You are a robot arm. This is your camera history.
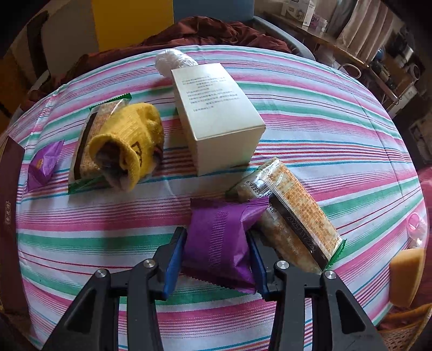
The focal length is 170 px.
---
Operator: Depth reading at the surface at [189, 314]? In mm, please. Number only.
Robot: 111
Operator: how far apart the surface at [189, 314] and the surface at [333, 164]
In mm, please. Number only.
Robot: 227
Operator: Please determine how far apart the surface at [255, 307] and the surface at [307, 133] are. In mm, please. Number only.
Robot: 206
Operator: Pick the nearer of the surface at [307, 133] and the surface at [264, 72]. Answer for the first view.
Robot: surface at [307, 133]
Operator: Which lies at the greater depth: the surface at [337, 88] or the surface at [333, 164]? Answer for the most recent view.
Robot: surface at [337, 88]
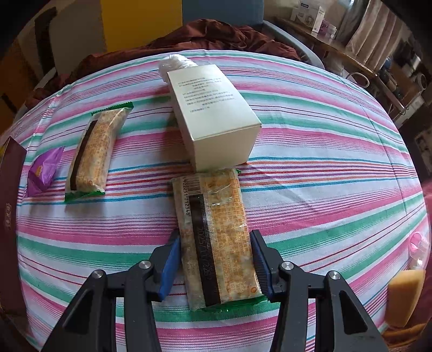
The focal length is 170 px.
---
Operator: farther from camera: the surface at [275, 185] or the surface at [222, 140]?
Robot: surface at [275, 185]
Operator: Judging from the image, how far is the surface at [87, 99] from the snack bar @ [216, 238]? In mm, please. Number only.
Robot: 296
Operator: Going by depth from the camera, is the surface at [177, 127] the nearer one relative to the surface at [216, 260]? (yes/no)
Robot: No.
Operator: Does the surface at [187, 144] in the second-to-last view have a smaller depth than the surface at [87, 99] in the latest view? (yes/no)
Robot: Yes.
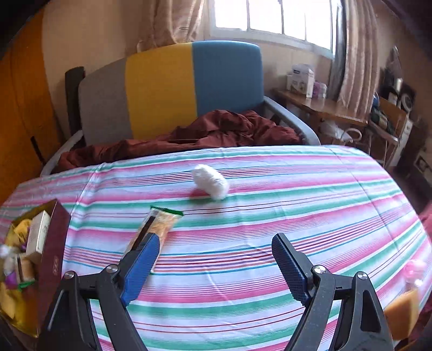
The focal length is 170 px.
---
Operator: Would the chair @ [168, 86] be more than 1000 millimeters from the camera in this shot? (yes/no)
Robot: No.
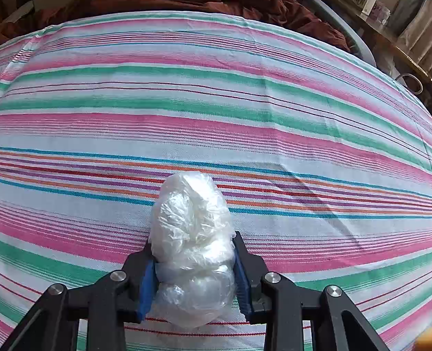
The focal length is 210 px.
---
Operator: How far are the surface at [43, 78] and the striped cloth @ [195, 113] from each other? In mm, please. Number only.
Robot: 187
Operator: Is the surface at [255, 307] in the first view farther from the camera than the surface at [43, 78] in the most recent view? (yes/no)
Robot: No.
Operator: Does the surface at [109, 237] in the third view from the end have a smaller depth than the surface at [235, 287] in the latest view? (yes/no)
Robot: No.
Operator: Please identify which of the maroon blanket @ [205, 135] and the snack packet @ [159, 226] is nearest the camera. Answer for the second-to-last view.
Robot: snack packet
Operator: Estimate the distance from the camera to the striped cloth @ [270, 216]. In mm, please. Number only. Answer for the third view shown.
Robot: 276
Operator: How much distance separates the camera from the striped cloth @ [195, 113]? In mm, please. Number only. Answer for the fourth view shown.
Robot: 168
